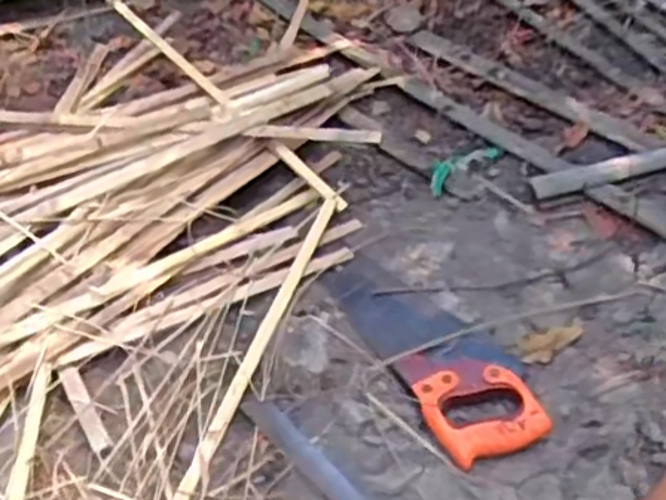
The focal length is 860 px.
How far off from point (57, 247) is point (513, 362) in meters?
0.57

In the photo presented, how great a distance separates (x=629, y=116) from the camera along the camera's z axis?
1235 mm

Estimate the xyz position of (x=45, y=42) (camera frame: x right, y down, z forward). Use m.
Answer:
(-0.496, -0.358, 1.459)

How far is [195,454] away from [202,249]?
11.17 inches

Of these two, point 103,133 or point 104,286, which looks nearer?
point 104,286

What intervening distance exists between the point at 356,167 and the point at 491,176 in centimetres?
19.1

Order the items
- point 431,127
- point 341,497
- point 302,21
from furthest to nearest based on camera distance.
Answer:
point 302,21 > point 431,127 > point 341,497

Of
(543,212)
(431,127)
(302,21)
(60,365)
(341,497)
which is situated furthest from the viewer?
(302,21)

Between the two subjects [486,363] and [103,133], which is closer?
[486,363]

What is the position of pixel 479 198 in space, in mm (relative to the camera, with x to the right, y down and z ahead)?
(196, -70, 1145)

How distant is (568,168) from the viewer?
1.14 m

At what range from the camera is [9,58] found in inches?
56.83

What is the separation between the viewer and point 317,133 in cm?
115.9

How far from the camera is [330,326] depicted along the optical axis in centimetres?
100.6

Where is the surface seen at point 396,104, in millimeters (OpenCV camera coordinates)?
(96, -222, 1297)

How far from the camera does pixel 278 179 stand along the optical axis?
116.4 centimetres

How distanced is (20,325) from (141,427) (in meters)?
0.19

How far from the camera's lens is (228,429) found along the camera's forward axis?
94.4 cm

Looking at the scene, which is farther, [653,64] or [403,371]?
[653,64]

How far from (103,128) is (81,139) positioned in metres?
0.04

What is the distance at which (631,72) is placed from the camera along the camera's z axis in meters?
1.27

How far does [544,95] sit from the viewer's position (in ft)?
4.19

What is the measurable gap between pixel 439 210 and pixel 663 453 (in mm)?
420
